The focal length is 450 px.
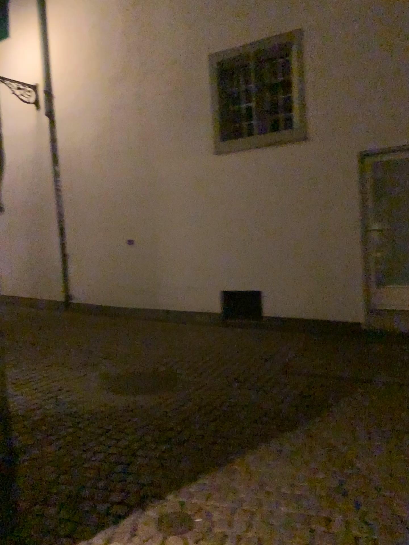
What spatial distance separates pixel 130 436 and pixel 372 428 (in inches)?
68.5

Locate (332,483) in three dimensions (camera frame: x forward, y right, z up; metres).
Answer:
(2.59, 0.73, -1.24)

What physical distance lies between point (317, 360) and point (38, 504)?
3081 millimetres

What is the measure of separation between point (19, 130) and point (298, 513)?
2650 mm

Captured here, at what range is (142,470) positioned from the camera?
9.09ft

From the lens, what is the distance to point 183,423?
3.43m

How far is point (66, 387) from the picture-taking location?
4180 mm

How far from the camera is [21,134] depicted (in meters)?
2.73

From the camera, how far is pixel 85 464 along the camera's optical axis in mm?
2848

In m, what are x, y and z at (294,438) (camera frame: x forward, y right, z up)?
(3.15, 0.63, -1.19)

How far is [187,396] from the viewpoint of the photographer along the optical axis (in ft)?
13.2

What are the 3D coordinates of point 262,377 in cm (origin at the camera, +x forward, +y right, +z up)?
(441, 57, -107)

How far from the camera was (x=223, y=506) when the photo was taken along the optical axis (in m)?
2.39

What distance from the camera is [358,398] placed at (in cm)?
376

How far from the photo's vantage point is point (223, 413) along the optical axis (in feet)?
11.8

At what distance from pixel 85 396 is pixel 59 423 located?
1.85ft
